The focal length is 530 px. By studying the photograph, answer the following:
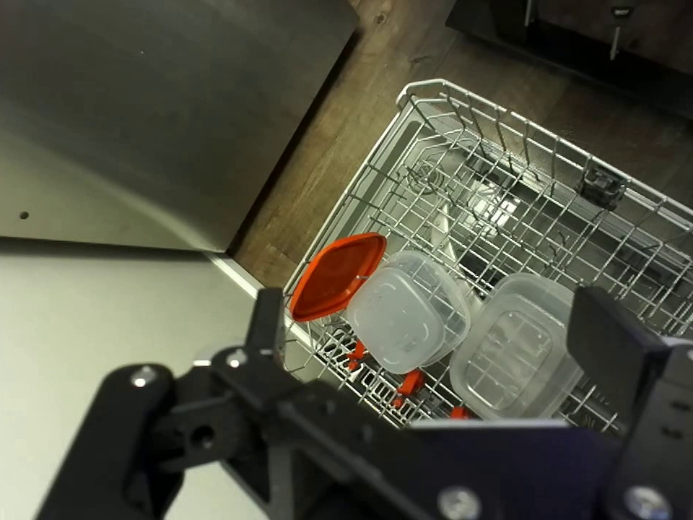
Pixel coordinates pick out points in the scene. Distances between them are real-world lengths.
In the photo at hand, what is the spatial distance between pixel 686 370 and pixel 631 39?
1325 millimetres

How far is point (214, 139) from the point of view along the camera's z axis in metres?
1.182

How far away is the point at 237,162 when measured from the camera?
4.293 feet

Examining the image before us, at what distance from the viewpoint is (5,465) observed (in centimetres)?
55.4

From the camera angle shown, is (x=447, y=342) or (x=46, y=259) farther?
(x=46, y=259)

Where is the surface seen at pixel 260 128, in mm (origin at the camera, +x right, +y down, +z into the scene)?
(-213, -325, 1307)

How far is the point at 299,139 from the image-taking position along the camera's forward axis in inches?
59.69

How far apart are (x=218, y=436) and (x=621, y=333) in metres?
0.101

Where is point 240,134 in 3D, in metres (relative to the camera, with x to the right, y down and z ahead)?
(-0.252, -0.297, 1.249)

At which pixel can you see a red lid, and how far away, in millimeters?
(338,277), 790 millimeters

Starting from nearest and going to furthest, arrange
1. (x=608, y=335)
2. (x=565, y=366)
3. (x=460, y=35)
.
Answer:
(x=608, y=335) → (x=565, y=366) → (x=460, y=35)

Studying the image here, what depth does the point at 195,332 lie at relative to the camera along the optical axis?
1.077 meters

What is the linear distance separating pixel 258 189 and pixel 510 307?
0.905 metres

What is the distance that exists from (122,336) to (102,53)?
1.519 feet

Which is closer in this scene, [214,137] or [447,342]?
[447,342]

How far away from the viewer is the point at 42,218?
90.8cm

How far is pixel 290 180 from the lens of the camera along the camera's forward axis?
1.523m

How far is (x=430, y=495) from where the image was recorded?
71mm
